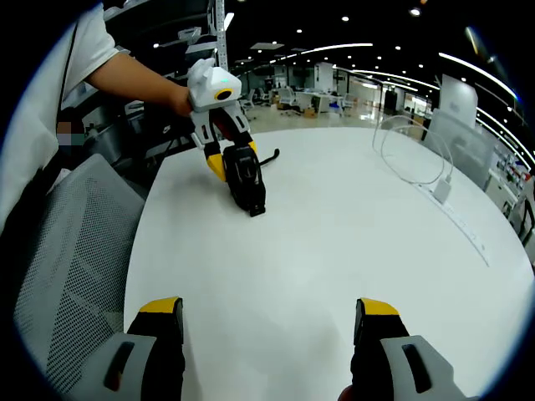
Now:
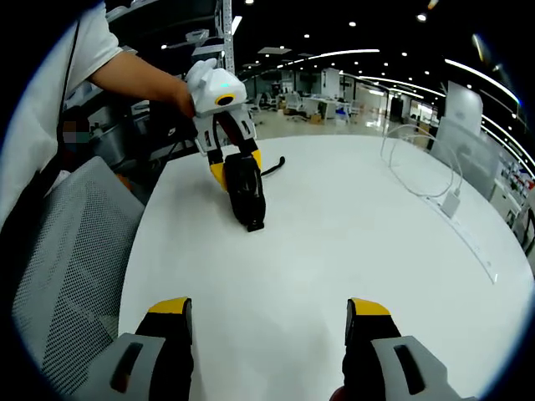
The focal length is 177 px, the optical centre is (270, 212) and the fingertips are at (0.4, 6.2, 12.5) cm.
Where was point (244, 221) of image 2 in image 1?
[245, 207]
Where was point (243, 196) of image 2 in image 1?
[243, 184]
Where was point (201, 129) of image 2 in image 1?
[199, 124]
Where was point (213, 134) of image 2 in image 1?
[210, 128]
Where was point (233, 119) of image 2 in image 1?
[228, 114]
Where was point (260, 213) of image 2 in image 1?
[261, 198]
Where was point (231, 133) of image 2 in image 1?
[224, 129]
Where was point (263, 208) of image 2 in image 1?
[263, 194]
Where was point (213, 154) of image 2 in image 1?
[211, 146]
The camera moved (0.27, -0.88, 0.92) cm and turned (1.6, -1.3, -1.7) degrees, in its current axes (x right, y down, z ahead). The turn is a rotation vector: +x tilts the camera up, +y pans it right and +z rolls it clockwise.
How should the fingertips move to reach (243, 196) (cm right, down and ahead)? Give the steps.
In image 1: (243, 184)
Lens distortion: small
Without the rotation = (243, 184) rotated by (-1.6, 1.3, 1.7) degrees = (248, 188)
Shift in y = 188 - 196 = -8 px, too small to triangulate
Estimated depth ≈ 23.4 cm
Right of the camera = (x - centre x) · depth / focal length = (243 - 270) · 23.4 / 177 = -3.6 cm
Down from the camera = (y - centre y) · depth / focal length = (196 - 212) · 23.4 / 177 = -2.1 cm
Offset = (right, down, depth) - fingertips = (-3.6, -2.1, 23.4) - (0.4, 6.2, 12.5) = (-4.0, -8.3, 10.9) cm
Would the fingertips close on that exact spot? no
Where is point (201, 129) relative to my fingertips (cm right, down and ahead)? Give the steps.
In image 1: (199, 124)
Lens distortion: too large to triangulate
Estimated depth ≈ 23.9 cm
Right of the camera ≈ -10.6 cm
Down from the camera ≈ -12.8 cm
Offset = (right, down, depth) - fingertips = (-10.6, -12.8, 23.9) - (0.4, 6.2, 12.5) = (-11.0, -19.0, 11.4) cm
Would the fingertips close on that exact spot? no
